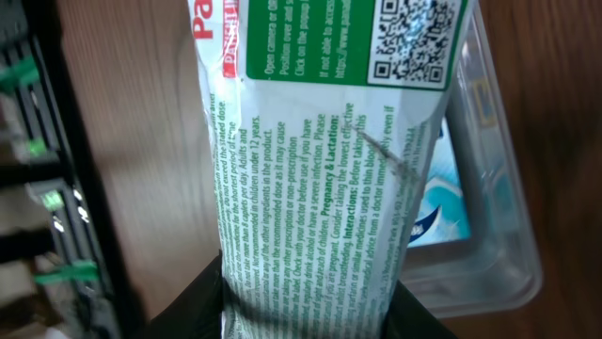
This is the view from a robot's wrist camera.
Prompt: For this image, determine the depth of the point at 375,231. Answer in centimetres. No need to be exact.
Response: 6

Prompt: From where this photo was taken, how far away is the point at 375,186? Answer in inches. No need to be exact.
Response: 2

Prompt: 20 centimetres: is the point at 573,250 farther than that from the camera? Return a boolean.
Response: True

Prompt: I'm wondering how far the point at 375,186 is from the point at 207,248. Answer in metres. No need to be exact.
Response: 0.31

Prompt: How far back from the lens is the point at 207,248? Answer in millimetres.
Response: 332

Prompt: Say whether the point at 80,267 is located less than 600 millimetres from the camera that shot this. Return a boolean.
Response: True

